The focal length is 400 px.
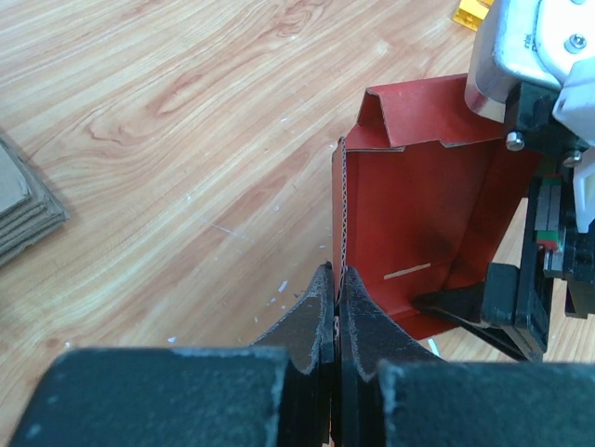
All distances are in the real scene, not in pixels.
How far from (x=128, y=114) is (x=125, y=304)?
0.130 metres

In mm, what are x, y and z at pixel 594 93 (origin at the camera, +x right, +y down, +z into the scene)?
(74, -32, 92)

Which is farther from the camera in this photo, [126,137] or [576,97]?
[126,137]

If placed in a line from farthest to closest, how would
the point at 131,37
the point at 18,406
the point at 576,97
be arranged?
the point at 131,37, the point at 18,406, the point at 576,97

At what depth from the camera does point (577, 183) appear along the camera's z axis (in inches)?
4.88

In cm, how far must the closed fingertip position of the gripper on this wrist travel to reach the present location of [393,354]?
7.6

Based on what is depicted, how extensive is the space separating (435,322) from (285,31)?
266 millimetres

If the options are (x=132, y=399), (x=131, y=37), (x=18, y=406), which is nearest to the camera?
(x=132, y=399)

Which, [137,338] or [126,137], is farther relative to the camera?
[126,137]

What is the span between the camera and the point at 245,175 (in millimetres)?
283

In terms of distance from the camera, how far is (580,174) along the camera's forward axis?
12.2 centimetres

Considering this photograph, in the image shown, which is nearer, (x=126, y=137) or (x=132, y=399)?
(x=132, y=399)

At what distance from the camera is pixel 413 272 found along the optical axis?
0.243 meters

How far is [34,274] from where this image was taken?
0.235 meters

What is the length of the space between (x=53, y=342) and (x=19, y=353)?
0.015m

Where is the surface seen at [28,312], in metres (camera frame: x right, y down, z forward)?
(-0.141, 0.047, 0.227)

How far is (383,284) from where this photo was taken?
24.6cm

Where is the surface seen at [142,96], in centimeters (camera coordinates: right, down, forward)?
(-10.7, -8.9, 29.4)

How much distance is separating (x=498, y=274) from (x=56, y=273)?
229 mm

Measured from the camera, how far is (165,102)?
295 mm

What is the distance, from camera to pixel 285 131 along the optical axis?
30.4 cm

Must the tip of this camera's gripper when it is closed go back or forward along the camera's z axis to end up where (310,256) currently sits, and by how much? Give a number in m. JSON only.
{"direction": "forward", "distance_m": 0.119}

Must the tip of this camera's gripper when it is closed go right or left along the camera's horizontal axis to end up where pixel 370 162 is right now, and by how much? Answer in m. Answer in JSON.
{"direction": "right", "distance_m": 0.019}

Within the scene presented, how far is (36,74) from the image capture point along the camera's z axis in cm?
28.5

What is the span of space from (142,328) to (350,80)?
245 mm

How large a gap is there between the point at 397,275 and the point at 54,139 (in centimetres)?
23.1

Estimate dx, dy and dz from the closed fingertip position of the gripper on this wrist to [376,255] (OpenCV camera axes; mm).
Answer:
(31, 0, 82)
